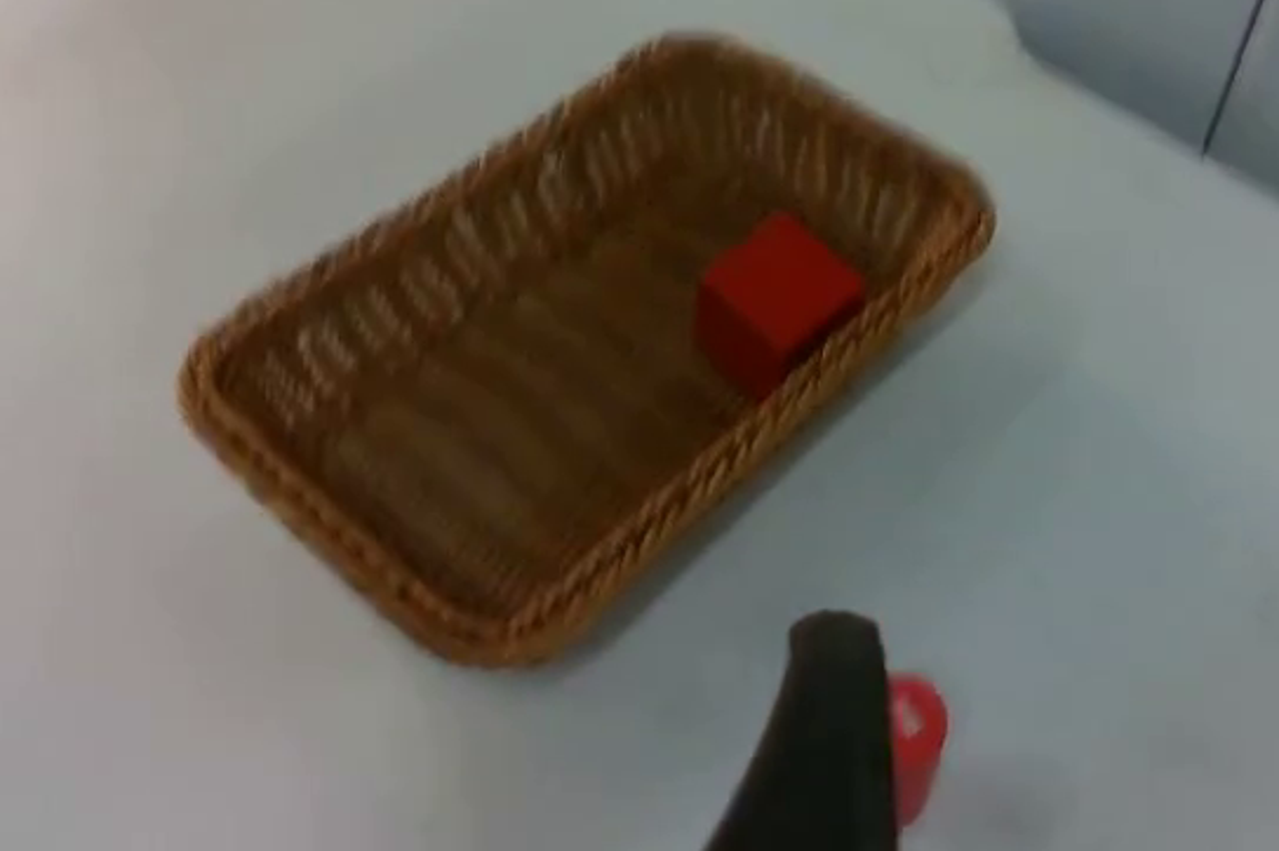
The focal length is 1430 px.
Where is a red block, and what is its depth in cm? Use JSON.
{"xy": [777, 292], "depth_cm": 56.9}
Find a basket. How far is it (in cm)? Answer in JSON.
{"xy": [473, 403], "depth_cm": 59.8}
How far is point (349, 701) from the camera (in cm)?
52.4
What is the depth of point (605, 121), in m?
0.656
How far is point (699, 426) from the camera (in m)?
0.593
